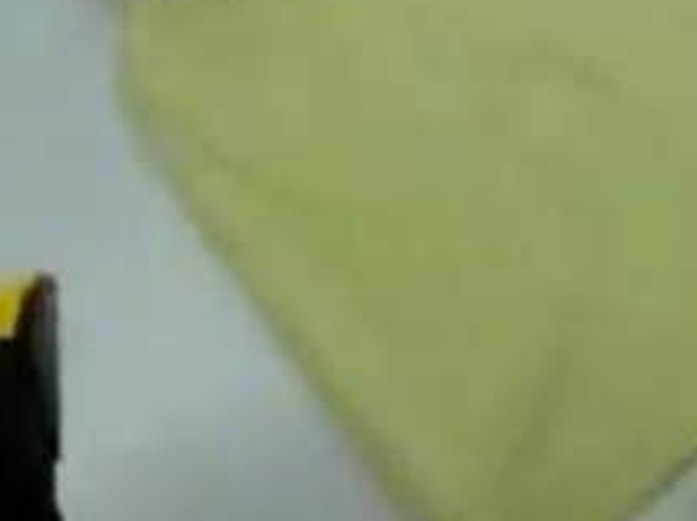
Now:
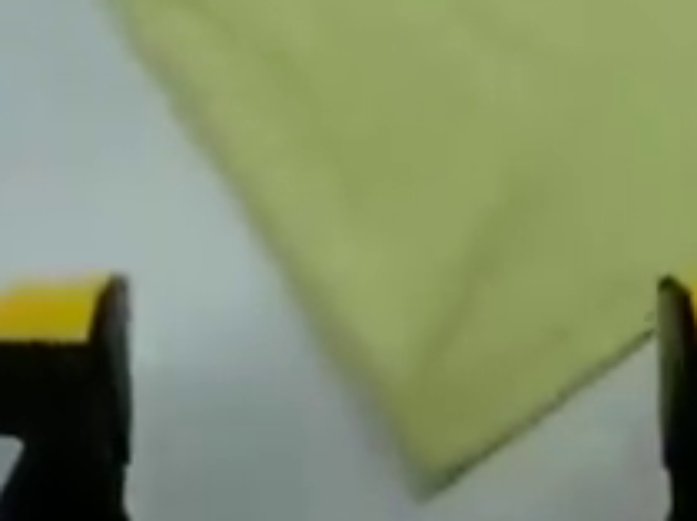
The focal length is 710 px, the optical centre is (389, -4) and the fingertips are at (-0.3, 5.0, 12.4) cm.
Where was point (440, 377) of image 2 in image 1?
[498, 512]
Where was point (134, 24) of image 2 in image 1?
[174, 181]
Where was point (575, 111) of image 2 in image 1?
[613, 248]
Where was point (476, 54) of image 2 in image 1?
[513, 202]
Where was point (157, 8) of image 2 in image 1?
[197, 165]
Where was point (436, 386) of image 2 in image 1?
out of view
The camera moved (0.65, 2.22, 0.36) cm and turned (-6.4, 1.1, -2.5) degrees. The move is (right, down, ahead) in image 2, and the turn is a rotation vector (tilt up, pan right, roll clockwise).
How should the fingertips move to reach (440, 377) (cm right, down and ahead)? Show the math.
Same point in image 1: (498, 512)
Lens distortion: too large to triangulate
Depth ≈ 14.3 cm
Right of the camera ≈ 1.2 cm
Down from the camera ≈ 8.6 cm
Offset = (right, down, depth) - fingertips = (1.2, 8.6, 14.3) - (-0.3, 5.0, 12.4) = (1.5, 3.6, 1.9) cm
Between the fingers? no
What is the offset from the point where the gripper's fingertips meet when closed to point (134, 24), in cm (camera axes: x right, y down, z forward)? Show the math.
Same point in image 1: (174, 181)
Lens distortion: too large to triangulate
Depth ≈ 19.9 cm
Right of the camera ≈ -7.5 cm
Down from the camera ≈ 0.8 cm
Offset = (right, down, depth) - fingertips = (-7.5, 0.8, 19.9) - (-0.3, 5.0, 12.4) = (-7.2, -4.2, 7.5) cm
Between the fingers? no
